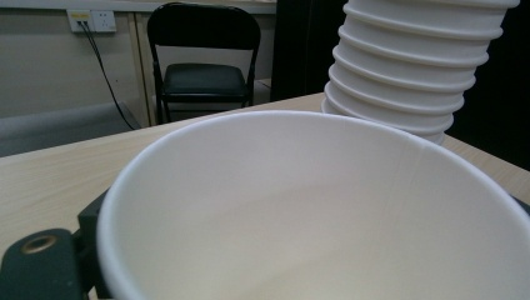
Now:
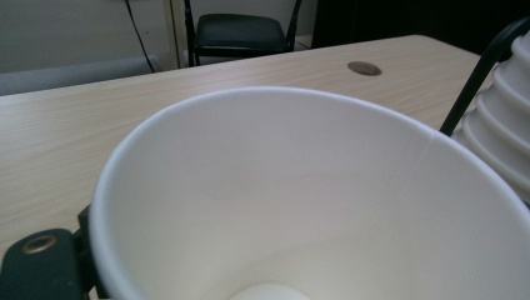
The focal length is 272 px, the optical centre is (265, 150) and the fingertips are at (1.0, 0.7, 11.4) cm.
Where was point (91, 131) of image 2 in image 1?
[76, 182]
